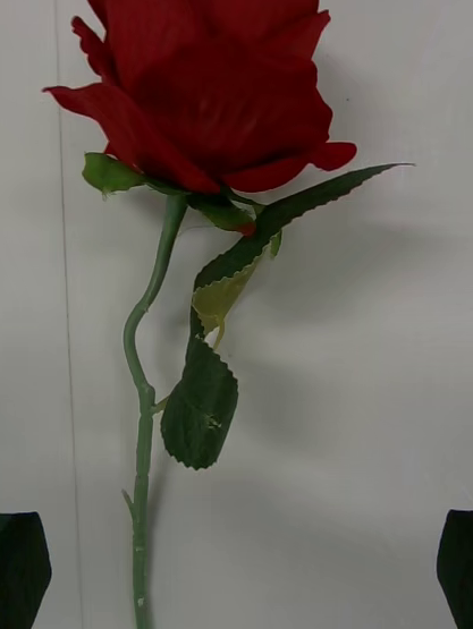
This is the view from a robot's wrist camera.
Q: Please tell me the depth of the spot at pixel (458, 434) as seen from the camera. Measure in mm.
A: 173
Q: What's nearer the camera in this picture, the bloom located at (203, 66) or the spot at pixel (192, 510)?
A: bloom located at (203, 66)
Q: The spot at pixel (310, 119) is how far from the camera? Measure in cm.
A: 11.4
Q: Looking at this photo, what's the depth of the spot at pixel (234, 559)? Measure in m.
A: 0.200
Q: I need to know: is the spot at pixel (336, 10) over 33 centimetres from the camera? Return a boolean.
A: False
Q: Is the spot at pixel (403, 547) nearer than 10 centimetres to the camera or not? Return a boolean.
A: False
